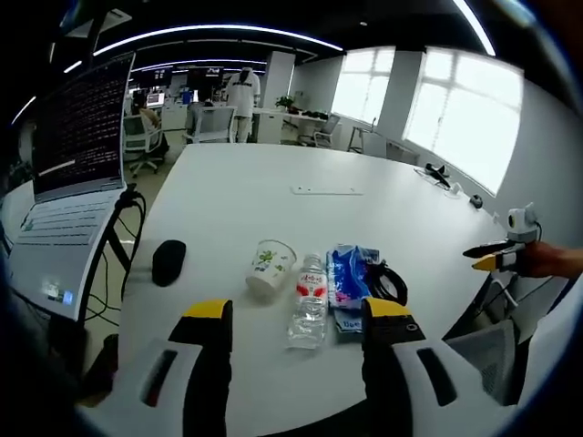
Quick one: depth of point (346, 279)?
It's 338 mm away.
How far is point (368, 301) located from point (346, 279)?
Looks like 256 mm.
Am I right that point (450, 291) is closer to the camera than point (238, 112), or not?
Yes.
From where this photo was taken, how far away is point (395, 116)?
Around 2636 mm.
What's the distance to point (265, 127) from the camera position?
Estimated at 2991 mm.
Which of these two is further from the camera: point (294, 369), point (368, 301)?
Probably point (294, 369).
Based on this photo, what's the distance between point (238, 112) and point (294, 369)?
I get 2829 mm.
